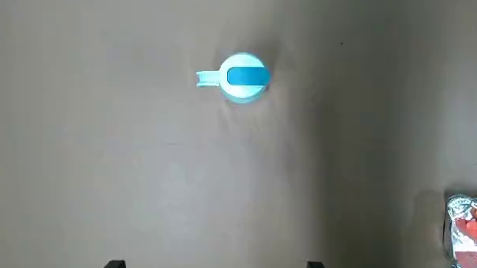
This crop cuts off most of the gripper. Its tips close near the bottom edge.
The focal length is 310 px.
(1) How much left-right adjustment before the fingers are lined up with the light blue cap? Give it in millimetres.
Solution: right 15 mm
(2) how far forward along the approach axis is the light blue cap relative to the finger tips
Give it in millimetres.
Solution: 246 mm
